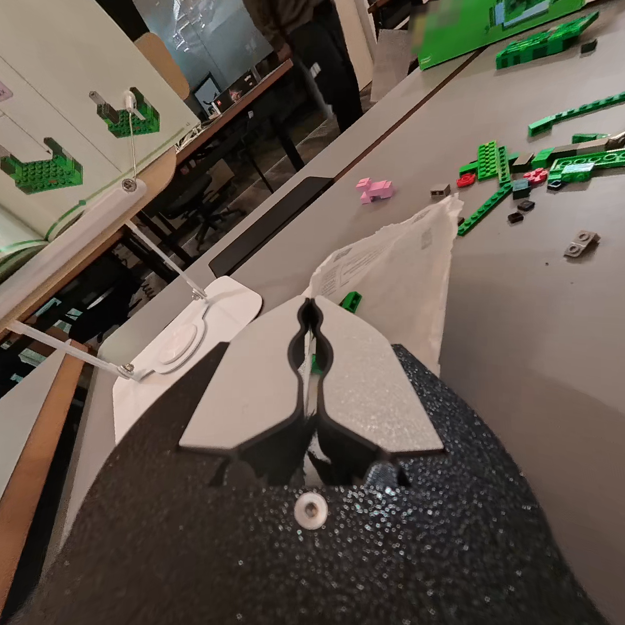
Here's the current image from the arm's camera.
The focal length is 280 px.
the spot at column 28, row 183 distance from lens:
230 mm.
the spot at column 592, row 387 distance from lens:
133 mm.
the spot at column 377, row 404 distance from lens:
74 mm.
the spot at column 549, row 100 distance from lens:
298 mm.
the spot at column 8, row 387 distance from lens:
1357 mm.
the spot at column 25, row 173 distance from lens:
229 mm.
